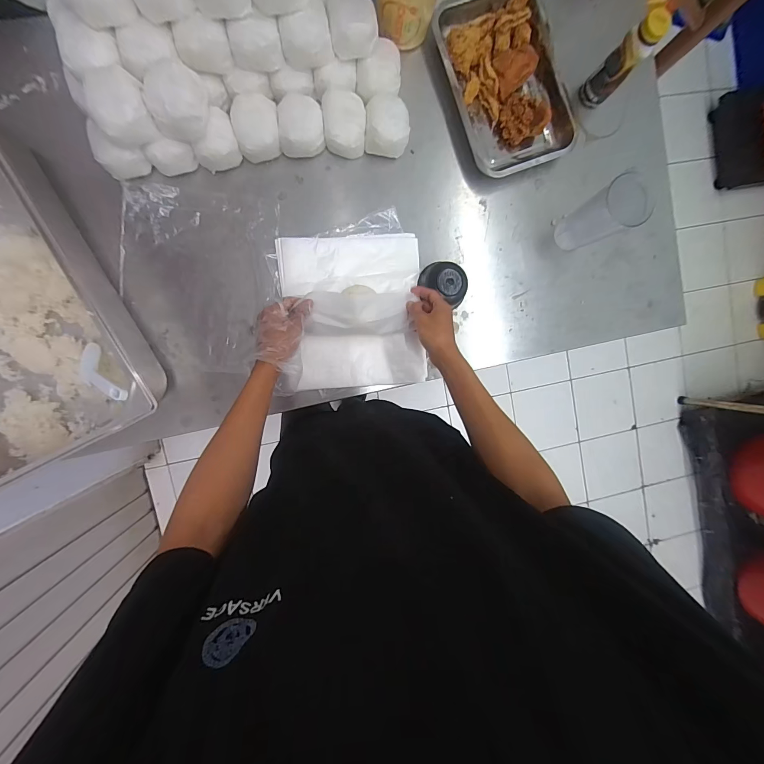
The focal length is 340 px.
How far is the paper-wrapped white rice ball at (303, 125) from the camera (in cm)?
56.5
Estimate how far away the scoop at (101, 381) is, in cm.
50.2
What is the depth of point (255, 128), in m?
0.53
